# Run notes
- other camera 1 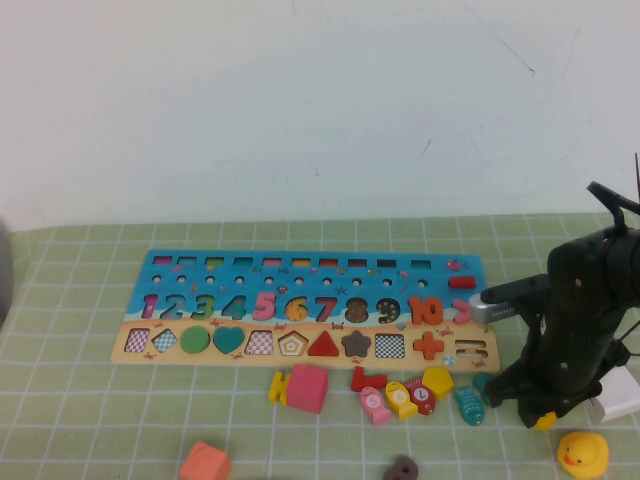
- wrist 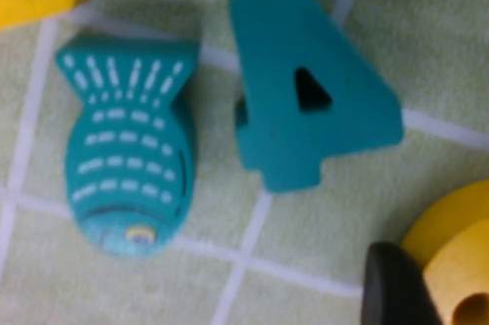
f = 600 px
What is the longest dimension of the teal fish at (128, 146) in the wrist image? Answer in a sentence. That's around 4.4 cm.
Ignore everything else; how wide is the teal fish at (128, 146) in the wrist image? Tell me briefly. 2.5 cm
